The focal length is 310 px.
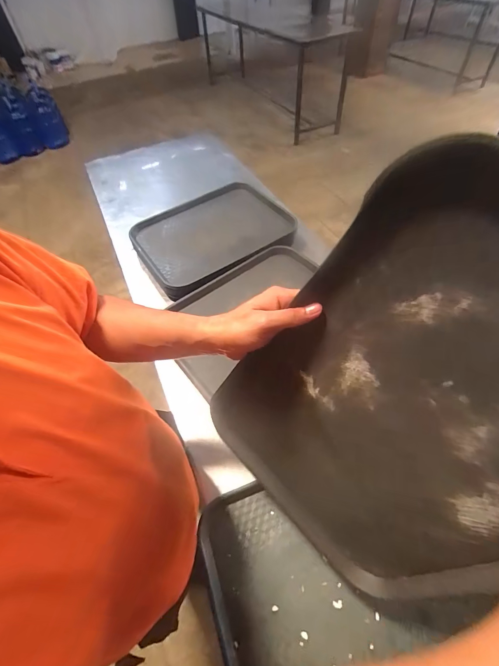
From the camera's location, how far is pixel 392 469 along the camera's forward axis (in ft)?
1.148

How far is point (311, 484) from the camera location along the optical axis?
1.364 ft

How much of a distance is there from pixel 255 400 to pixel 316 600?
32.1cm

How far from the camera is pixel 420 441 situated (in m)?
0.318

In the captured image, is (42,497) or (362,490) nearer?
(42,497)

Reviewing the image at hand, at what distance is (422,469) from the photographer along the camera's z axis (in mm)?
327

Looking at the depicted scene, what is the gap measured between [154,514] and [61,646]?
0.134 m

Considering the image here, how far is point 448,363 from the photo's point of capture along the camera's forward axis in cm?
27.5

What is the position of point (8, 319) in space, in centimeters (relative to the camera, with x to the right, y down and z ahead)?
(-18.1, -1.0, 23.1)

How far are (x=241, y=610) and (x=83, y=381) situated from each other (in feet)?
1.434

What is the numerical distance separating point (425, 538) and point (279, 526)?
0.255 meters

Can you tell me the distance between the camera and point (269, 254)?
2.889 ft

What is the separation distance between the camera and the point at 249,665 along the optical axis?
1.361ft

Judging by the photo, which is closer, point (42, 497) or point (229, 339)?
point (42, 497)

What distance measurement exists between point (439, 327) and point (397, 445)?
5.74 inches

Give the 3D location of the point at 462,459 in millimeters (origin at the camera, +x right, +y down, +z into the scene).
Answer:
(204, 121, 295)

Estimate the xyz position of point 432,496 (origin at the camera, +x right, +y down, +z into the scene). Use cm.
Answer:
(19.3, 17.2, 32.6)

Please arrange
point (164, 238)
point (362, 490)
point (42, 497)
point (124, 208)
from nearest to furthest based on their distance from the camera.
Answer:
point (42, 497)
point (362, 490)
point (164, 238)
point (124, 208)

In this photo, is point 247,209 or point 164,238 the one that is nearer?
point 164,238

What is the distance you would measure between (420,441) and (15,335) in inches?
14.90

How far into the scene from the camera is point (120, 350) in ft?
1.299

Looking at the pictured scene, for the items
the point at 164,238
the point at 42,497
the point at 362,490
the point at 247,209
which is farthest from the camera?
the point at 247,209

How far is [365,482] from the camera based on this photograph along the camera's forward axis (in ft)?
1.229
